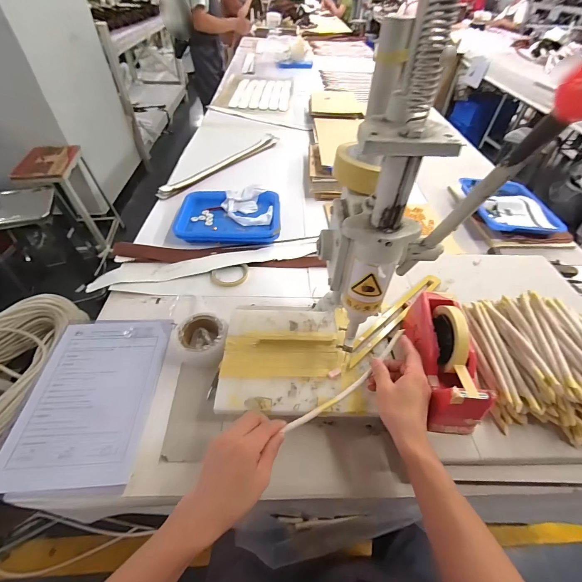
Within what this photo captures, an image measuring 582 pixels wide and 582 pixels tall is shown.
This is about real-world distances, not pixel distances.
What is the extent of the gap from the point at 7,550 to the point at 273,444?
1.099 metres

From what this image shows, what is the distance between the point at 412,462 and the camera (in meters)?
0.373

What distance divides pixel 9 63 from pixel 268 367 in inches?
69.22

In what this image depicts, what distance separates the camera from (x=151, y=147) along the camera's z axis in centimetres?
230.4

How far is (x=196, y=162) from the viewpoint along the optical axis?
1.070 metres

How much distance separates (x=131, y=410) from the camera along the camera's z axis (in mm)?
505

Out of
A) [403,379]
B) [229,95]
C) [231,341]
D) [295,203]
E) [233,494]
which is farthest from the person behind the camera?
[229,95]

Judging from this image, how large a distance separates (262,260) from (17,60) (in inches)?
58.61

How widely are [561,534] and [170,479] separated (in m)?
1.223

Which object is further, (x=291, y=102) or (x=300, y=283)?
(x=291, y=102)

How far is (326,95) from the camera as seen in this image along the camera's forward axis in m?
1.458

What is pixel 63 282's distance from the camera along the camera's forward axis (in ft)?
4.978

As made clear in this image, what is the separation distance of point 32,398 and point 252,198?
2.229ft

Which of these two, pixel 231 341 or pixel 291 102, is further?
pixel 291 102

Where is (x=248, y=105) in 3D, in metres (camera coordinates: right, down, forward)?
(-0.214, -0.941, 1.509)

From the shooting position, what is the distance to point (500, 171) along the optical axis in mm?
266

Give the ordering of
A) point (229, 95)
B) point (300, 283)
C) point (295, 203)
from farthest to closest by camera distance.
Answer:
point (229, 95), point (295, 203), point (300, 283)

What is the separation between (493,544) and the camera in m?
0.329

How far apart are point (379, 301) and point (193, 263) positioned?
49.1cm

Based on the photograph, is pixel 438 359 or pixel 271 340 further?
pixel 271 340

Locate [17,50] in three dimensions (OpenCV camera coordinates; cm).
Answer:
(-113.1, -99.1, 123.0)

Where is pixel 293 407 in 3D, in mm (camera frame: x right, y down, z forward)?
(4, 180, 460)

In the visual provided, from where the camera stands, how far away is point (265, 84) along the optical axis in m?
1.716
